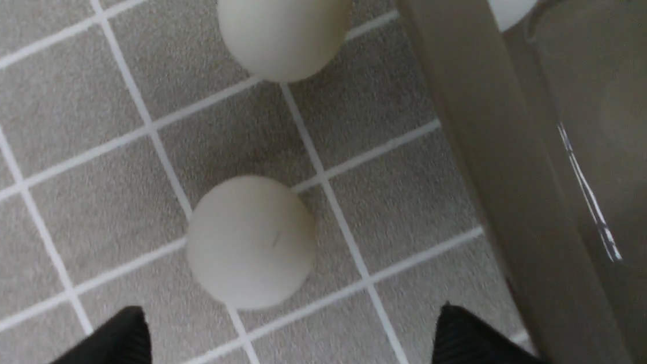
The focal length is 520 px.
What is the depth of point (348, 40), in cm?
18.2
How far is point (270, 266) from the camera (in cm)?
15.0
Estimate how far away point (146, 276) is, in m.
0.183
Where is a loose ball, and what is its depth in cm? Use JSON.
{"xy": [250, 242], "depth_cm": 14.8}
